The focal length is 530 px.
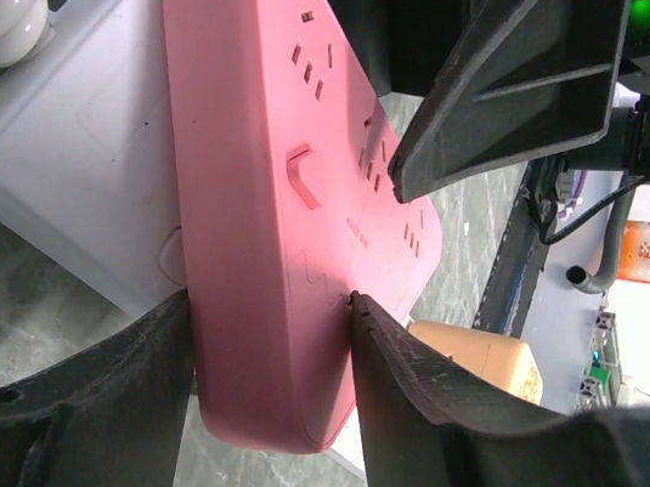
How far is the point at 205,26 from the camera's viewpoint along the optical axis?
0.412ft

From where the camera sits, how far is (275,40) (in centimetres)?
12.4

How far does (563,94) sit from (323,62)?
0.284 feet

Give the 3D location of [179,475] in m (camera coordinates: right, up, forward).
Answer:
(-0.057, -0.090, 0.201)

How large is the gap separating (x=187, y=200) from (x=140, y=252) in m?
0.02

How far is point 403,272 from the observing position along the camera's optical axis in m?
0.20

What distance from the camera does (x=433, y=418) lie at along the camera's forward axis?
66 millimetres

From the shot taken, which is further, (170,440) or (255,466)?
(255,466)

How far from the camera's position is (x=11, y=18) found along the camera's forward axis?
0.11m

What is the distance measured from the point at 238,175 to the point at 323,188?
0.03 meters

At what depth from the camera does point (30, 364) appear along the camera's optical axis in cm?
15.0

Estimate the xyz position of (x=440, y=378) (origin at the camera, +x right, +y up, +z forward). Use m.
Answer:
(0.019, -0.022, 0.087)

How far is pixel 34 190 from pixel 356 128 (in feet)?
0.30

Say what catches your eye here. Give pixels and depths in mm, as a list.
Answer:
- pink block [289, 188]: 126 mm

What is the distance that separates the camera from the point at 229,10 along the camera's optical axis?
0.401ft

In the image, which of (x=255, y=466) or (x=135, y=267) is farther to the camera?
(x=255, y=466)

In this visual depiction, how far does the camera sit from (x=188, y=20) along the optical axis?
0.419 feet
